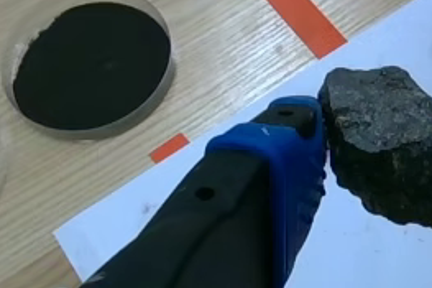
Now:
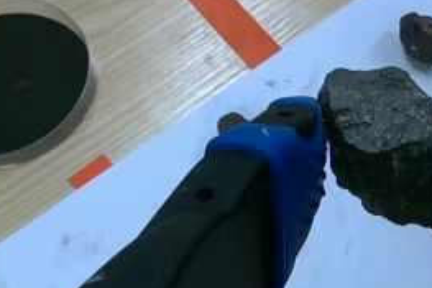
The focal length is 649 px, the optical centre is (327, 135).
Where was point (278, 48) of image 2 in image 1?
[344, 40]
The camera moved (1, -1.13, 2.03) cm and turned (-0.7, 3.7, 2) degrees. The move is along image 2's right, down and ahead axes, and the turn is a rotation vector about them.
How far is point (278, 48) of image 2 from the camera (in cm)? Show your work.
In image 1: (344, 40)
Lens distortion: small
Without the rotation = (344, 40) rotated by (0.7, -3.7, -2) degrees = (299, 32)
Disparity in x = 299 − 278 = 21 px
Pixels from centre = 299 − 327 = -28 px
Depth = (focal length × move right − pixels from centre × move ahead) / disparity = (649 × 1 − (-28) × 2.03) / 21 = (649 − (-56.84)) / 21 = 705.84 / 21 = 33.6 cm
